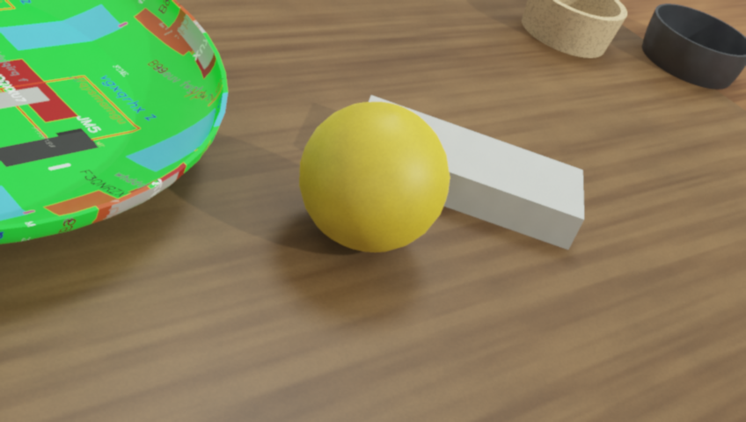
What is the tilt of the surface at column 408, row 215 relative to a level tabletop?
about 82°
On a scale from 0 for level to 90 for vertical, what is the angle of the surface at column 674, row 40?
about 89°
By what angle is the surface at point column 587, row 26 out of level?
about 84°
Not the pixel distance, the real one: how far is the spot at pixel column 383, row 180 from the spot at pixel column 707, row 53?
about 0.26m
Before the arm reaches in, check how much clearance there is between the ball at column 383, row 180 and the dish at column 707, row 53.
about 0.22m
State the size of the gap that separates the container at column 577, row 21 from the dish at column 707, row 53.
about 0.02m
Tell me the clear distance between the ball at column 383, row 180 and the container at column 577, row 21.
about 0.18m
